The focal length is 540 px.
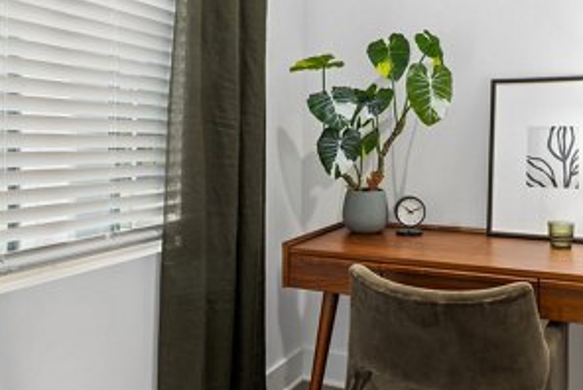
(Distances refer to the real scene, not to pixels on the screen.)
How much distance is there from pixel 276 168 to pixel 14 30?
3.78 feet

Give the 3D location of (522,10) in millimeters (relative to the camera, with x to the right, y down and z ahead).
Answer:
(901, -719, 1951)

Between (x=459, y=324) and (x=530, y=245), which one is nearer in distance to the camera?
(x=459, y=324)

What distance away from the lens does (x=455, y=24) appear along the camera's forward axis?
210 cm

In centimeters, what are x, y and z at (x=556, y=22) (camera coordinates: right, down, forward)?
(101, -66, 189)

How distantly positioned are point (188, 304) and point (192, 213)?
0.27 m

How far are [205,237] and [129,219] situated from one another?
227mm

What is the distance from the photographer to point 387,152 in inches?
84.1

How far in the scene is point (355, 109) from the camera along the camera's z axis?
1939mm

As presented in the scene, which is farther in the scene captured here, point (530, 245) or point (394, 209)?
point (394, 209)

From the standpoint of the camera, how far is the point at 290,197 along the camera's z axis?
2.44 metres

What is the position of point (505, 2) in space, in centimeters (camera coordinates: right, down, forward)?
(84, -76, 198)

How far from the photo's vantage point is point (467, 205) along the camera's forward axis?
211 centimetres

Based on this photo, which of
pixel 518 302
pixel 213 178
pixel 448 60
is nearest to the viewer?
pixel 518 302

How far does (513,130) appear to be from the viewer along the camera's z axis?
195cm

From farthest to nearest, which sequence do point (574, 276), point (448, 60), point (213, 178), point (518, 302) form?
point (448, 60) → point (213, 178) → point (574, 276) → point (518, 302)

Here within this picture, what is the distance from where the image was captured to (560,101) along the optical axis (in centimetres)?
186

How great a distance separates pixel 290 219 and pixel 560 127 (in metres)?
1.20

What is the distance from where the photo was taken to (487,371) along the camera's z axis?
1194 millimetres

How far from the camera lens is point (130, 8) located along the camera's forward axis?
5.47ft

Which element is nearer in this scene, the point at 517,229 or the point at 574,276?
the point at 574,276

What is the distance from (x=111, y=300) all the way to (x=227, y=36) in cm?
86

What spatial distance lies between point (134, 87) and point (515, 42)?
54.6 inches
